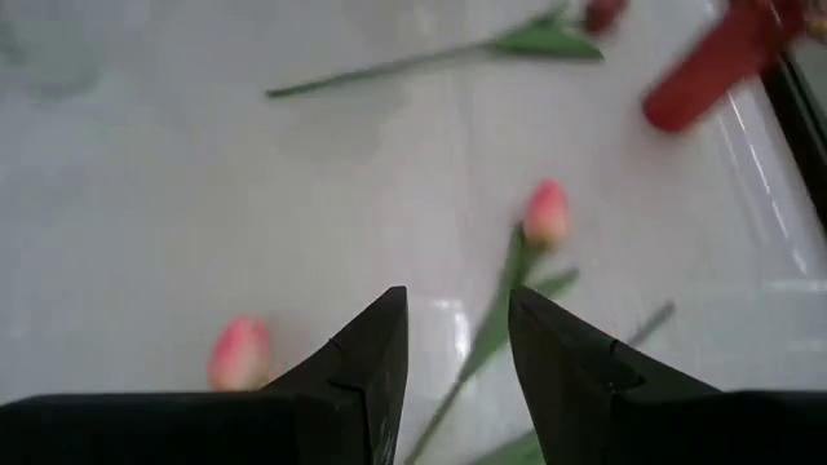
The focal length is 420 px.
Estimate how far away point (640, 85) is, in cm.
38.0
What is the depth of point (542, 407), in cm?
8.2
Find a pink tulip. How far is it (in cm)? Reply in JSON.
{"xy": [239, 362], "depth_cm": 22.8}
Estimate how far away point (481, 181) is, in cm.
32.4
